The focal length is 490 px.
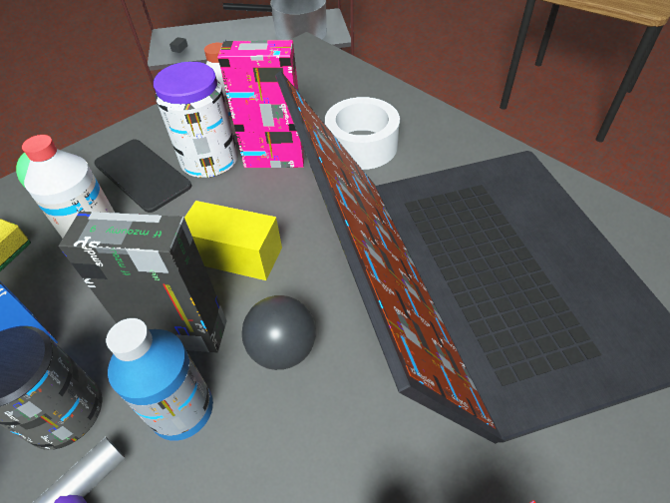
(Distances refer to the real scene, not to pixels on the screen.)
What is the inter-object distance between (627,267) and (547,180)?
0.519 feet

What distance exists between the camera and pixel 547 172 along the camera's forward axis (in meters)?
0.663

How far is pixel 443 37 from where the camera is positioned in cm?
232.2

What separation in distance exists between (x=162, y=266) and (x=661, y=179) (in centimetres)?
180.0

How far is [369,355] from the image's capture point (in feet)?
1.688

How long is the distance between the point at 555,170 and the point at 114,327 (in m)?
0.595

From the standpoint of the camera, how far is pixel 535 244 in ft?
1.919

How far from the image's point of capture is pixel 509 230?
0.599 metres

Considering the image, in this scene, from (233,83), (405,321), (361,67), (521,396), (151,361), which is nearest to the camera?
(405,321)

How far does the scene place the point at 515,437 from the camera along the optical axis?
1.478 feet

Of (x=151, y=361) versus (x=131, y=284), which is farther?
(x=131, y=284)

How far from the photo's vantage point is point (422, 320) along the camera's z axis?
41.8cm

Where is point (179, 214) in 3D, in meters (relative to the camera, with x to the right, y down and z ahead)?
(-0.208, -0.050, 0.658)

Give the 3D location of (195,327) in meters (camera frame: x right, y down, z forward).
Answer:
(-0.138, 0.076, 0.485)

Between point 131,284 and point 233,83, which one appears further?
point 233,83

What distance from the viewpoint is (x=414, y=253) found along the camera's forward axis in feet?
1.913

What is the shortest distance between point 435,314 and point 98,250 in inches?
12.47
